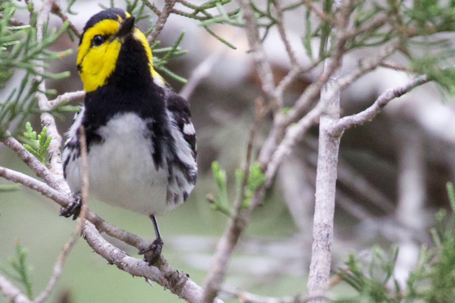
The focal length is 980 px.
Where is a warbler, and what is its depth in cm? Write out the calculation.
Position in the image: (128, 126)
Opposite edges: (106, 10), (154, 262)
Apparent size = sqrt((154 - 106)^2 + (262 - 10)^2) = 257 px
True size: about 9.5 cm
Distance from the camera = focal length * true size / apparent size = 980 * 9.5 / 257 = 36.2 cm
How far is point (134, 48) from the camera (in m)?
0.361
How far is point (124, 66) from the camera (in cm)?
36.2
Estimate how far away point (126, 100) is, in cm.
36.1
